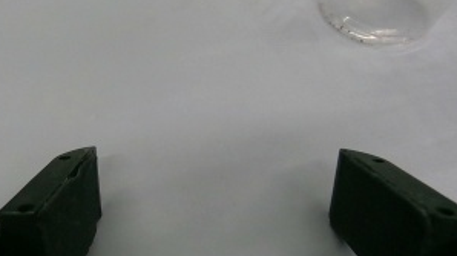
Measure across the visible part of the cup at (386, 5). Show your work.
Real size ≈ 6.1 cm
Edges: (319, 5), (448, 5)
Size in the image = 448 - 319 = 129 px
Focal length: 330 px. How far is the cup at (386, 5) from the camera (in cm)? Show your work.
Distance from the camera = focal length * real size / size in the image = 330 * 6.1 / 129 = 15.6 cm
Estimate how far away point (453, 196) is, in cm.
10.9
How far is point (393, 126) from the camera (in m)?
0.123
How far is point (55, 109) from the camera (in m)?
0.129
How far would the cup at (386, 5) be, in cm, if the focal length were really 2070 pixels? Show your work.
Distance from the camera = focal length * real size / size in the image = 2070 * 6.1 / 129 = 97.9 cm
